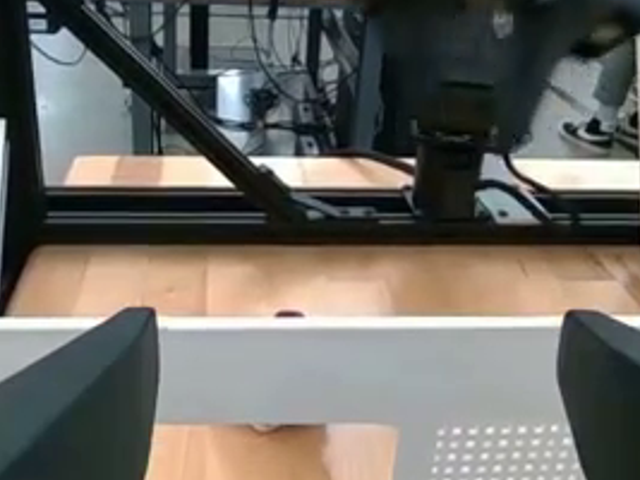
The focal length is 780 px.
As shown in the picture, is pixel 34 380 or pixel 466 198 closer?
pixel 34 380

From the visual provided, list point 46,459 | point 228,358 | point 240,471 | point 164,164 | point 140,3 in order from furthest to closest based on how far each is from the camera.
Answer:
point 140,3
point 164,164
point 240,471
point 228,358
point 46,459

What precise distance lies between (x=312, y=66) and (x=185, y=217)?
226.0 cm

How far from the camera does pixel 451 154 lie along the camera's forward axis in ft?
2.161

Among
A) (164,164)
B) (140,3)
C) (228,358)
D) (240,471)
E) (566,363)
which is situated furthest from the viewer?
(140,3)

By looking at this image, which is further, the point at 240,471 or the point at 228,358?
the point at 240,471

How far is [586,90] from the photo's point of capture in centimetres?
357.1

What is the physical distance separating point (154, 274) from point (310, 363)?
0.453m

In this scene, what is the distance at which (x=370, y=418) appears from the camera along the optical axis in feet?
0.604

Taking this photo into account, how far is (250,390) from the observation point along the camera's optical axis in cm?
17.7

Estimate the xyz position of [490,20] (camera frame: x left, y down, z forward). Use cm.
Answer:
(-8.2, -10.7, 38.0)

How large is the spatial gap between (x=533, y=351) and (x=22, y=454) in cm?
13.9

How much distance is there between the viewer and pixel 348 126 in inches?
89.11

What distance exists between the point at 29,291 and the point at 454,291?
1.069 ft

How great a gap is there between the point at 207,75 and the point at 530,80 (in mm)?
2724

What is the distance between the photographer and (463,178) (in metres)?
0.668

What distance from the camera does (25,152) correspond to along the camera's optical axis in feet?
1.957

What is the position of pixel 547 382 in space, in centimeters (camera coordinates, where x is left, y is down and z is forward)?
(-5.3, 3.3, 18.6)

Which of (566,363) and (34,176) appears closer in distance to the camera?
(566,363)

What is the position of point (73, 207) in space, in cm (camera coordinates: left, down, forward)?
(21.6, -2.8, 66.7)

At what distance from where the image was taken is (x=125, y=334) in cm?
9.4

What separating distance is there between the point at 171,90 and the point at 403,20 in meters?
0.272

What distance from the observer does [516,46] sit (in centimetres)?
38.4
